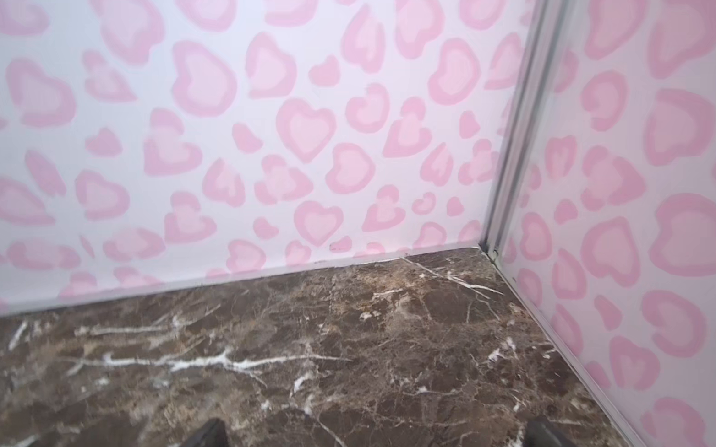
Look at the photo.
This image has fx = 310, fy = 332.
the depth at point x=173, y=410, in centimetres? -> The camera is 30.7 centimetres from point x=173, y=410.
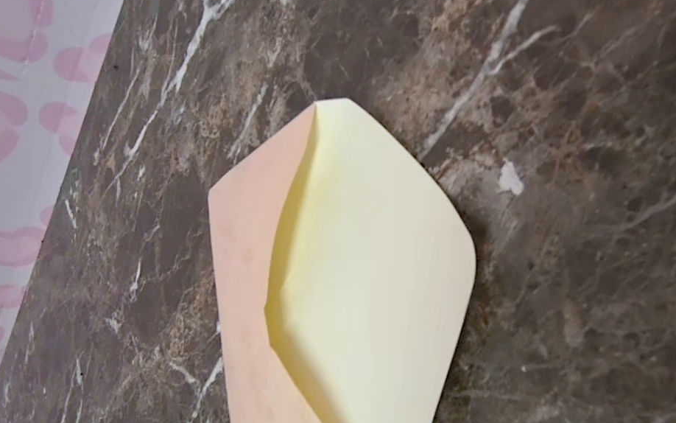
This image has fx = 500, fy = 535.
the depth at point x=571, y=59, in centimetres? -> The camera is 14.1 centimetres from point x=571, y=59.
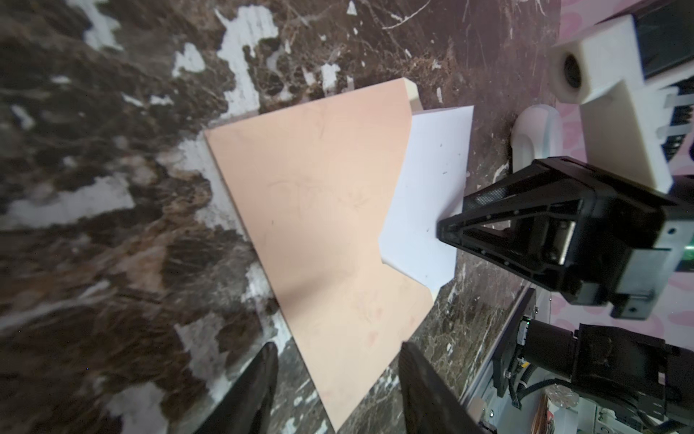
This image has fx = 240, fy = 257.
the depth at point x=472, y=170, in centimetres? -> The camera is 23.8 centimetres from point x=472, y=170.
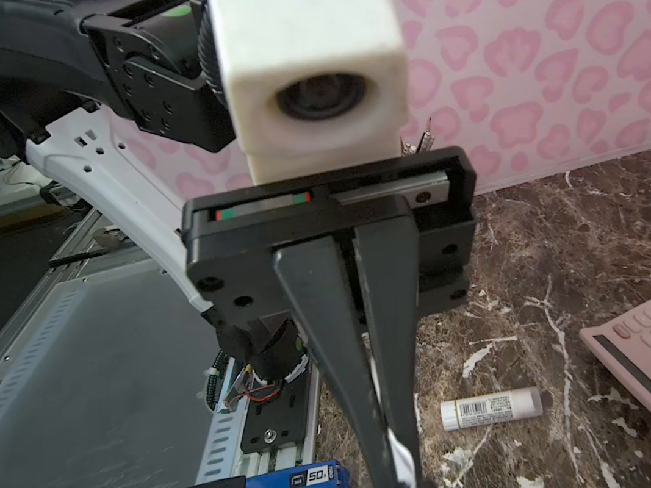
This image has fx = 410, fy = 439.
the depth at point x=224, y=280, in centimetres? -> The camera is 13.9 centimetres from point x=224, y=280.
